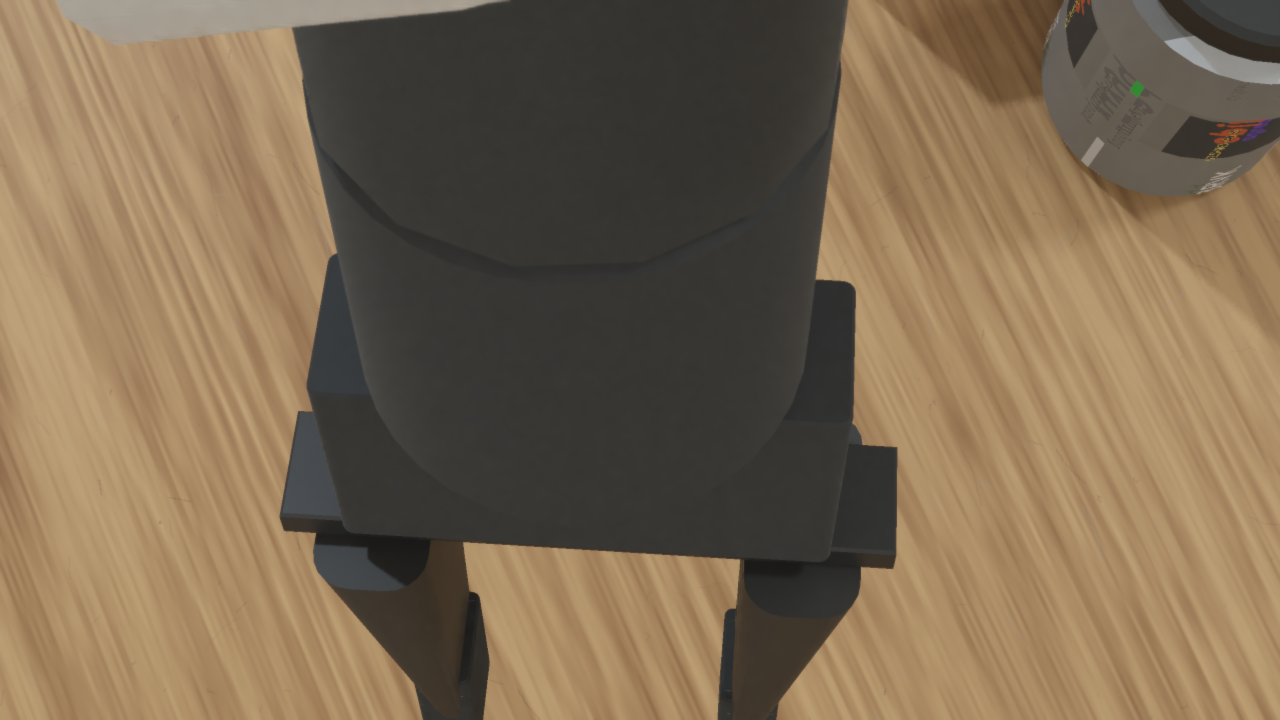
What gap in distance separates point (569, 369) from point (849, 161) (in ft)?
1.302

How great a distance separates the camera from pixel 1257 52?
0.510 meters

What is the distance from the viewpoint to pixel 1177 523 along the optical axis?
61.1 cm

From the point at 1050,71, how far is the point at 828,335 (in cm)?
34.1

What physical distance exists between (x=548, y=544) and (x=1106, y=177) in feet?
1.116

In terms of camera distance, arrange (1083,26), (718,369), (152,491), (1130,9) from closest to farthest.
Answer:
(718,369) → (1130,9) → (1083,26) → (152,491)

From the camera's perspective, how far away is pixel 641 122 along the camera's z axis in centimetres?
20.7

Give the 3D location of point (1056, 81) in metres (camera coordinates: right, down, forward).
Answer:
(0.120, -0.080, 0.611)

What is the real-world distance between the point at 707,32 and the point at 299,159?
0.447m

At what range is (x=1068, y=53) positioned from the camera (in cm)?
59.2

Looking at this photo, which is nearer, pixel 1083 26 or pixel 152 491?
pixel 1083 26

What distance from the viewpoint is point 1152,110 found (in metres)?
0.562

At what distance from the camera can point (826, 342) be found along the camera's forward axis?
29.8cm

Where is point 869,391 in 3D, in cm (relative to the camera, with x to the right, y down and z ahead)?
(6.7, 0.9, 61.8)

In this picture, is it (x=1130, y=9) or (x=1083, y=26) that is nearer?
(x=1130, y=9)

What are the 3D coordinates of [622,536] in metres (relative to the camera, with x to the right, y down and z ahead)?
(-0.003, 0.027, 0.325)

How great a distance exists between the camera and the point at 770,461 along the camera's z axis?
30.1 centimetres

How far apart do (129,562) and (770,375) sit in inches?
15.02

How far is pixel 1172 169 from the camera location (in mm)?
597

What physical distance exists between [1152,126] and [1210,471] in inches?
4.23

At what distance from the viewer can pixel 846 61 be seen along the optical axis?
638mm

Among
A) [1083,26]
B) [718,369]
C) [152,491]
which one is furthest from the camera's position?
[152,491]

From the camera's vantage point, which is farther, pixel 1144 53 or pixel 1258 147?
pixel 1258 147
